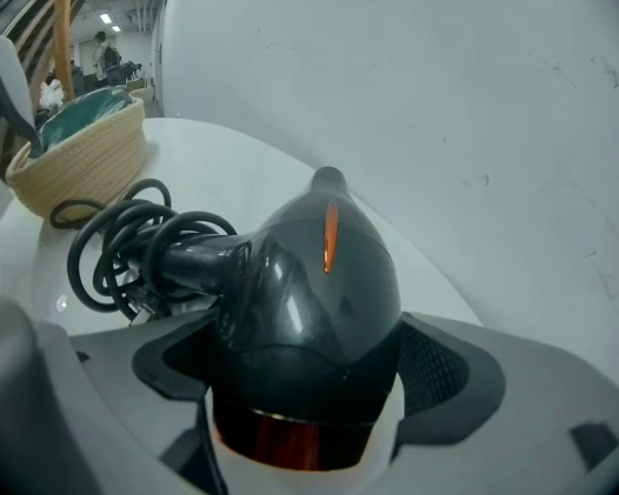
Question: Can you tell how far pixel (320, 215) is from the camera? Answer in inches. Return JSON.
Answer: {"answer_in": 3.9}

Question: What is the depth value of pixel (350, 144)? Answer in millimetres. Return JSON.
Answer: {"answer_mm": 231}

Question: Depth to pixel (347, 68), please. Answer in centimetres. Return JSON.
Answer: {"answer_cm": 17.3}

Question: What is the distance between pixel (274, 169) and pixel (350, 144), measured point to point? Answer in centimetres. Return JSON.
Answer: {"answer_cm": 11.8}

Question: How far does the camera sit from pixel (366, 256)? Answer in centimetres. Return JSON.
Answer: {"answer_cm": 9.4}

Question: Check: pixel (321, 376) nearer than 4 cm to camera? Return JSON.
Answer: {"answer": false}

